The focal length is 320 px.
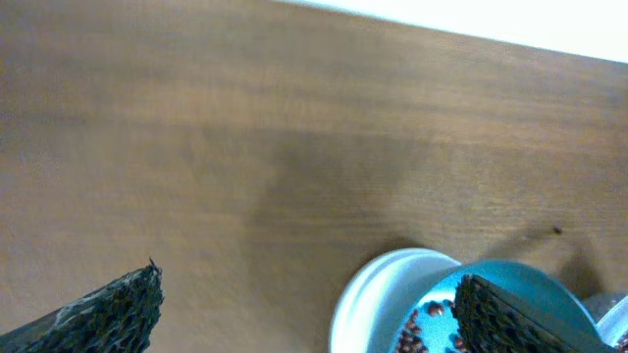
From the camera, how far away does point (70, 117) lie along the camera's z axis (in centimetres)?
25.4

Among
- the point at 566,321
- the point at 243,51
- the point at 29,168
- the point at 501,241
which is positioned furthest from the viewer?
the point at 501,241

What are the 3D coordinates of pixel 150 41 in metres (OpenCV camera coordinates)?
(-0.149, -0.123, 0.287)

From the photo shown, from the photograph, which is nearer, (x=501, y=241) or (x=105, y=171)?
(x=105, y=171)

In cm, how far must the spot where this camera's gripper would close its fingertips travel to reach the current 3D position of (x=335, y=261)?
19.0

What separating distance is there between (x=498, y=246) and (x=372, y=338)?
0.609ft

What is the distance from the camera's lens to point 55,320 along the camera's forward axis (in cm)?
6.3

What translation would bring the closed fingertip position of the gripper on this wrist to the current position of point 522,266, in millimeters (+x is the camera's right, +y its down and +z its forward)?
(139, 25, 115)

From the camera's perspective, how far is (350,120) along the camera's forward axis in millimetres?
319

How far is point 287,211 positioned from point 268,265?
4.8cm

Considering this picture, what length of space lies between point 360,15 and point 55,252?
0.359 meters

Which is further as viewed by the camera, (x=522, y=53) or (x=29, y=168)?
(x=522, y=53)

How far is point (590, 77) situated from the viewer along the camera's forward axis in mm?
430

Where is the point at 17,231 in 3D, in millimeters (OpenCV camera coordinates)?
(-214, 39, 227)

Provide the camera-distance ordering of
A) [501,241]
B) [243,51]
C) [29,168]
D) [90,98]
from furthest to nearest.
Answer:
[501,241] > [243,51] > [90,98] > [29,168]

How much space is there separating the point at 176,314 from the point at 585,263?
1.378 feet

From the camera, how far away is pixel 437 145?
1.106ft

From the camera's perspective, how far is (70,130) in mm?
252

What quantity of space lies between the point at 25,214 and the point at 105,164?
2.46 inches

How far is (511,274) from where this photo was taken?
0.220m

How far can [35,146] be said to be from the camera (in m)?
0.243

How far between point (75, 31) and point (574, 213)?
541mm

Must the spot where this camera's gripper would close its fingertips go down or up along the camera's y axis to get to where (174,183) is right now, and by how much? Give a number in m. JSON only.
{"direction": "up", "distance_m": 0.028}

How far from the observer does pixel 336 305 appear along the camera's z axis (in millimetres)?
271

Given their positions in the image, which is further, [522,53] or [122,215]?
[522,53]

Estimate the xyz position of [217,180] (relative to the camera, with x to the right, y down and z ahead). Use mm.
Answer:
(-83, 3, 271)

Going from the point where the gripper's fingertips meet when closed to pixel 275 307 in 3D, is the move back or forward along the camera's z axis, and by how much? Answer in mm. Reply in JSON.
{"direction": "forward", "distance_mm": 163}
